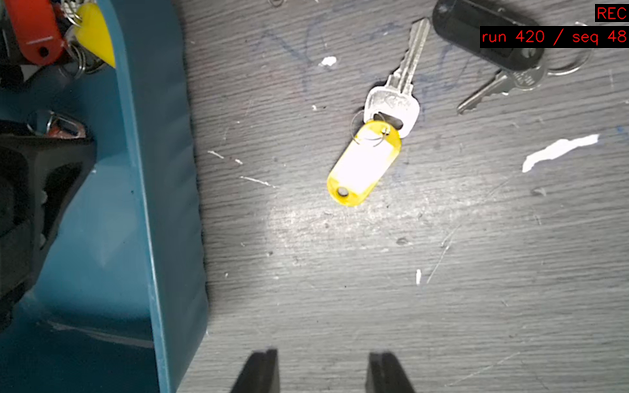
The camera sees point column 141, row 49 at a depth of 6.7 inches.
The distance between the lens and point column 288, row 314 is 10.9 inches.
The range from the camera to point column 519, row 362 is 9.6 inches.
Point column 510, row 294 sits 9.0 inches from the camera.
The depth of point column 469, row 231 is 8.7 inches.
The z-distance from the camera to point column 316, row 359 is 11.1 inches.
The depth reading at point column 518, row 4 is 6.8 inches.
